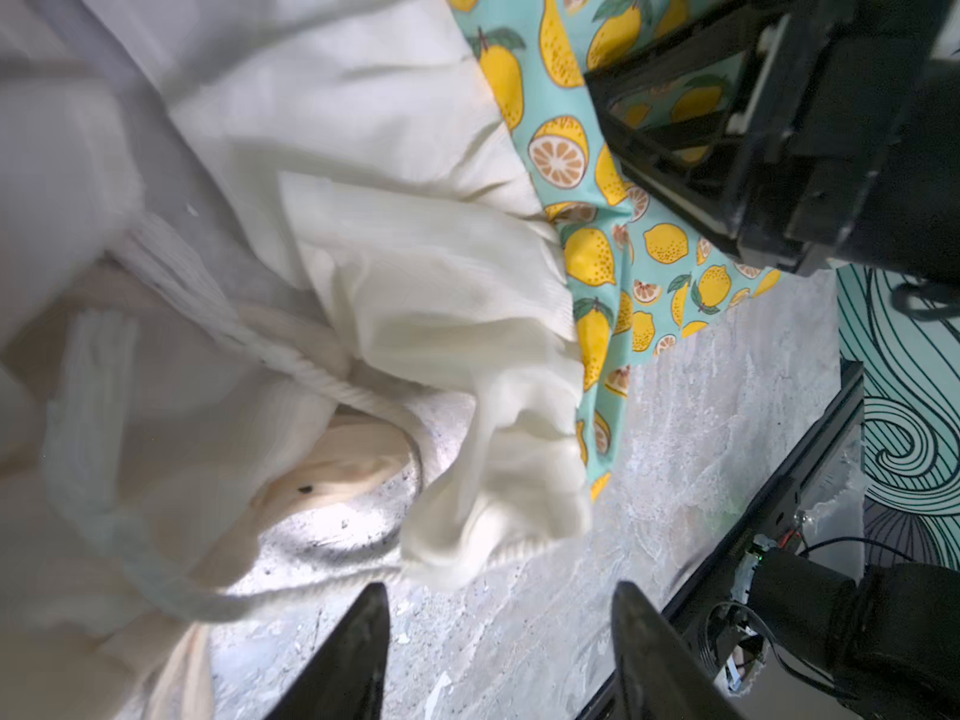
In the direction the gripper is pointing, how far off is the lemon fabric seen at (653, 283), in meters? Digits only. 0.115
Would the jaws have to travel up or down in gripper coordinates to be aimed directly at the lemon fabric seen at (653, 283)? up
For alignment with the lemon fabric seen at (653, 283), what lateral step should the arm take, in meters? 0.068 right
